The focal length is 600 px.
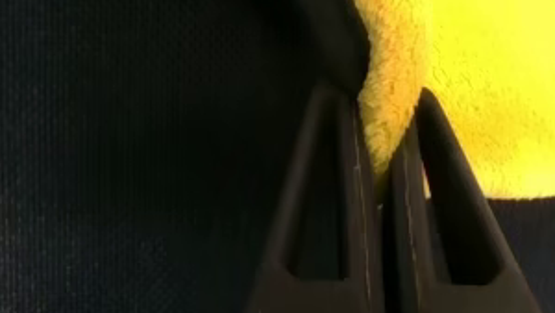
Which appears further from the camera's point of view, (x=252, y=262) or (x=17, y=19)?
(x=252, y=262)

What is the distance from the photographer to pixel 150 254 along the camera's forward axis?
146mm

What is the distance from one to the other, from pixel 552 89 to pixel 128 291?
12.5 cm

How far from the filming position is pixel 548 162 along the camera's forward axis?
16.5 centimetres

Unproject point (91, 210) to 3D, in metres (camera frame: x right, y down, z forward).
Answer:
(-0.042, 0.012, 0.140)

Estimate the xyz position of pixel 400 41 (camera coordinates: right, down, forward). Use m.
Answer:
(0.024, -0.022, 0.115)

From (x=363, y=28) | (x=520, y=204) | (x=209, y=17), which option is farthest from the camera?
(x=520, y=204)

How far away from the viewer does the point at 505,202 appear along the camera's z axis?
0.181 metres

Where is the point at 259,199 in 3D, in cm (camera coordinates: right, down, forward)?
(-0.4, 1.1, 15.3)

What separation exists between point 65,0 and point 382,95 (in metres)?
0.073

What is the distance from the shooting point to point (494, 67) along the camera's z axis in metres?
0.156

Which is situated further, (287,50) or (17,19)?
(287,50)

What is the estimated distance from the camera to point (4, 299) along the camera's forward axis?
5.39 inches

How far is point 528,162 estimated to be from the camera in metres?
0.162

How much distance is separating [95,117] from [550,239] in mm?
144

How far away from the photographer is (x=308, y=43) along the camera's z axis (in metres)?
0.151

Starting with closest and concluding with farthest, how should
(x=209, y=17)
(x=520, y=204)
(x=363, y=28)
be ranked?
(x=363, y=28)
(x=209, y=17)
(x=520, y=204)

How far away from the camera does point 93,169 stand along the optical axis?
0.139m

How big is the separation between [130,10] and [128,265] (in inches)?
2.35

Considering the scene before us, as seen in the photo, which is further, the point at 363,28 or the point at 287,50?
the point at 287,50

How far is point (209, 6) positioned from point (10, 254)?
7.2 centimetres

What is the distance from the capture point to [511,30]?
15.8 cm

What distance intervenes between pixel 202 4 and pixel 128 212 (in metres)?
0.052
